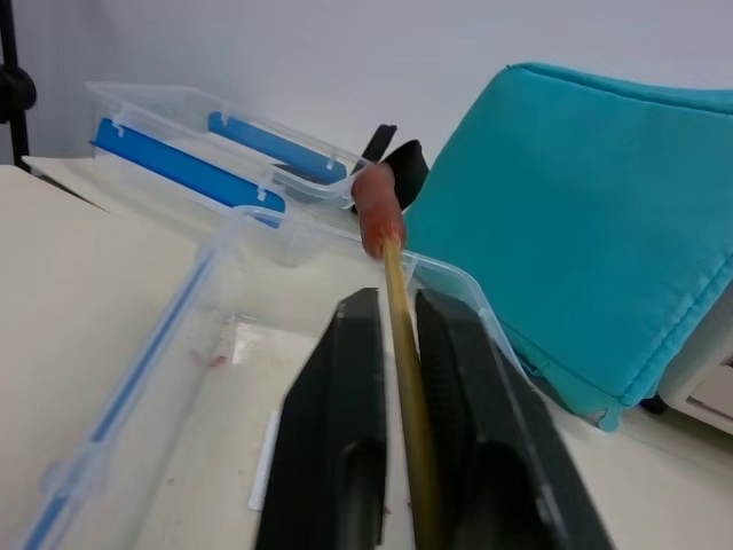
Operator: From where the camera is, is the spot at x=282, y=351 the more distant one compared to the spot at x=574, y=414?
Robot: no
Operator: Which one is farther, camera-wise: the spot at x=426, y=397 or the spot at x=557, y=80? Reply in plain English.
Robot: The spot at x=557, y=80, I'd say.
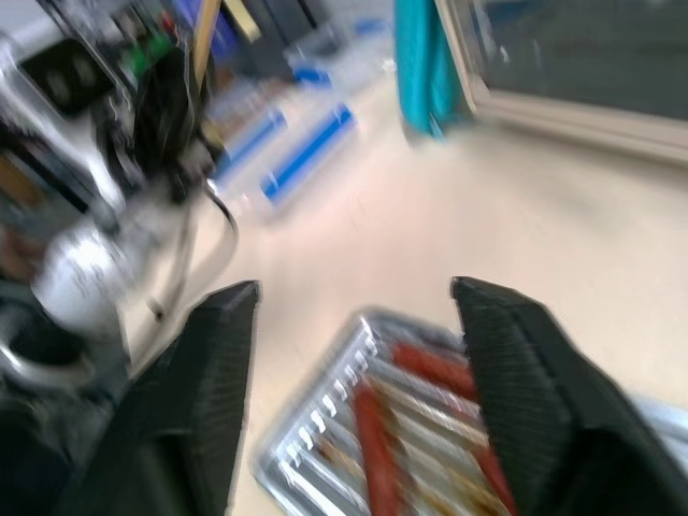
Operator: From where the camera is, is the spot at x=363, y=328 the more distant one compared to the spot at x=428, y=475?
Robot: yes
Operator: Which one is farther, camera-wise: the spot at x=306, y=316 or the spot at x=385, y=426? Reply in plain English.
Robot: The spot at x=306, y=316, I'd say.
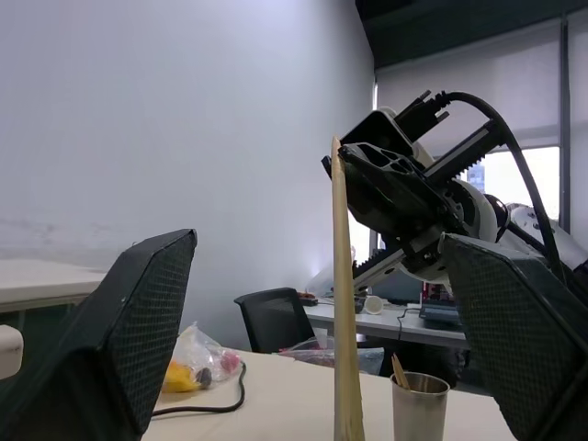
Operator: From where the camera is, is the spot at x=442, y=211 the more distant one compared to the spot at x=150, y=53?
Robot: no
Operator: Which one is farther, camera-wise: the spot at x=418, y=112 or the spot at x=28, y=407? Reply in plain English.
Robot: The spot at x=418, y=112, I'd say.
